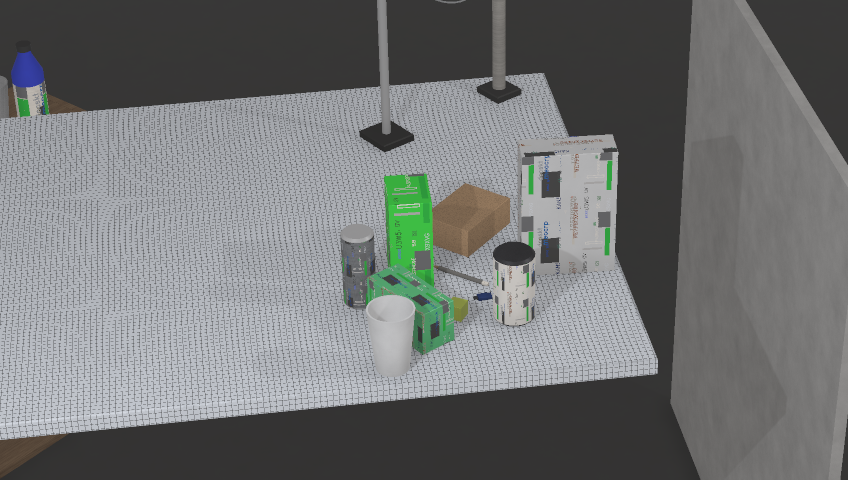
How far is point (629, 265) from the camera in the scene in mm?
4812

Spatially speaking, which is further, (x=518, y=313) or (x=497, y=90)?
(x=497, y=90)

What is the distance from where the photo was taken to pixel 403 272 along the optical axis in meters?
3.149

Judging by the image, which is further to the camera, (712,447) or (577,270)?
(712,447)

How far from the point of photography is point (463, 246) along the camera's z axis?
130.33 inches

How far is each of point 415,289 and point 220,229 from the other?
1.504 ft

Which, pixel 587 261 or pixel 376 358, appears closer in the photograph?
pixel 376 358

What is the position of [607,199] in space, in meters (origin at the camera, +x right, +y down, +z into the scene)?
(0.293, -0.065, 3.198)

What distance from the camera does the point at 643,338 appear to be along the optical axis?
3.112m

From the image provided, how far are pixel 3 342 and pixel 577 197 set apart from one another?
36.79 inches

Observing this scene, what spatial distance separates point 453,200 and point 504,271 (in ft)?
1.026

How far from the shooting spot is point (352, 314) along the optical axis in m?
3.186

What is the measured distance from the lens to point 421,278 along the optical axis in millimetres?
3229

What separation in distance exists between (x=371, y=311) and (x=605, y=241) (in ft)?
1.455

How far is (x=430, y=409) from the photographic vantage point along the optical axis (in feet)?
14.283

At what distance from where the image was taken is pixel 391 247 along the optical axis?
3191mm

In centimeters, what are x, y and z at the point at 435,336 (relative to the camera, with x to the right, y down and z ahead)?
(1.8, 14.9, 308.9)
